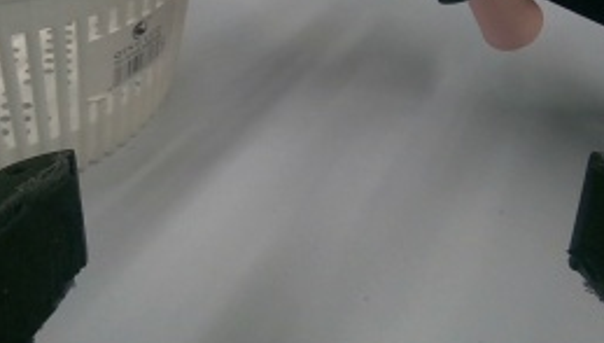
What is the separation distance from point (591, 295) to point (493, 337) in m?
0.07

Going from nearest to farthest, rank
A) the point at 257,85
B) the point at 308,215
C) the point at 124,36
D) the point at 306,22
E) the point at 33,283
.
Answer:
the point at 33,283
the point at 124,36
the point at 308,215
the point at 257,85
the point at 306,22

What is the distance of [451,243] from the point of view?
25.3cm

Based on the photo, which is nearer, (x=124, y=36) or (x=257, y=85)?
(x=124, y=36)

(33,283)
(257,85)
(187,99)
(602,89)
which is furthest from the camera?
(602,89)

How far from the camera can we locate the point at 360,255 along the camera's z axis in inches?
9.20

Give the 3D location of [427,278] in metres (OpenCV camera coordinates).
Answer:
(0.057, 0.048, 0.236)

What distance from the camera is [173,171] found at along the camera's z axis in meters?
0.23

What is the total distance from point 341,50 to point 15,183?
0.931 ft

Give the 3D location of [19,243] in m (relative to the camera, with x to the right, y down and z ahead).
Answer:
(-0.039, 0.010, 0.069)

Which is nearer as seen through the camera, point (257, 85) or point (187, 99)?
point (187, 99)

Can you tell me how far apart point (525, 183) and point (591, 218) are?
0.745ft

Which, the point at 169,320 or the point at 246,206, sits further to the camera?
the point at 246,206

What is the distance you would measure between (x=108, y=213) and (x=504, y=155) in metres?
0.23

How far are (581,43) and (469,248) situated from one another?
281mm

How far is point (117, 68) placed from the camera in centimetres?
18.8

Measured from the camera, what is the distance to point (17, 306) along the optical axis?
6.9 cm

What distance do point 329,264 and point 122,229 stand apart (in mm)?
90

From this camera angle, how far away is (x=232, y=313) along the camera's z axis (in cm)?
20.0

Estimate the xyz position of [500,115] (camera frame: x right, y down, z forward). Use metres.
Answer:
(0.129, -0.037, 0.334)

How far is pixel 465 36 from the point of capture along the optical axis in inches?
15.41

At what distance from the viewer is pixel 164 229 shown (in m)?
0.21

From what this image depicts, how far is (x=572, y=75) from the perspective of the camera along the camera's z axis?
39.2 centimetres
